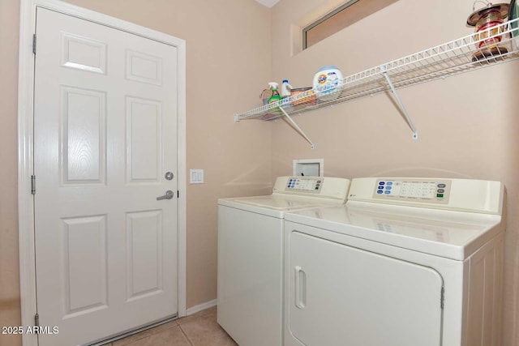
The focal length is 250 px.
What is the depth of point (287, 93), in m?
1.954
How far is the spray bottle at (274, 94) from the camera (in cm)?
201.8
